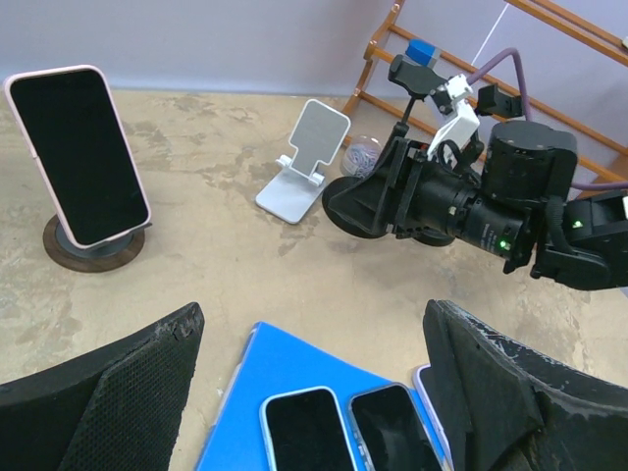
### Starting from the centre of the picture, which direction leads away from the phone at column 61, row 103, right or left?
right

### Would pulling the stand at column 107, row 257 to the right bring it closer to the centre of the photo?
yes

### In pixel coordinates, is x of the phone minus x of the blue folder positive or negative?
negative

### If you ran np.fliplr on the photo, which side would the stand at column 107, row 257 appear on, right or left?
right

